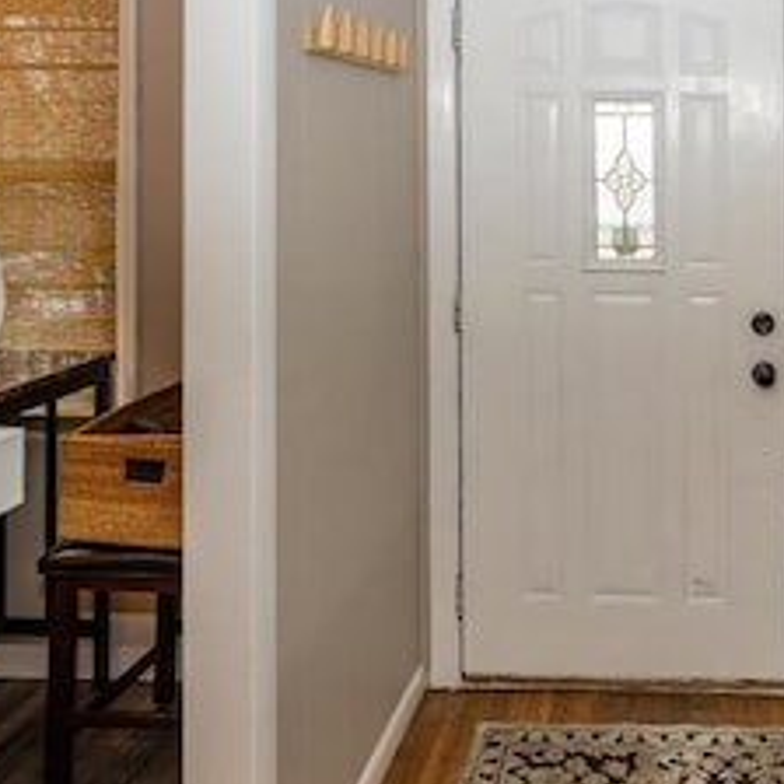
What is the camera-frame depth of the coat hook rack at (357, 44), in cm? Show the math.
Opposite edges: (306, 27), (410, 53)
Actual size parallel to the image plane ≈ 22.2 cm
Size in pixels = √((410 − 306)² + (53 − 27)²) = 107 px
Focal length ≈ 1310 px
Depth = focal length × actual size / size in pixels = 1310 × 22.2 / 107 = 271.8 cm
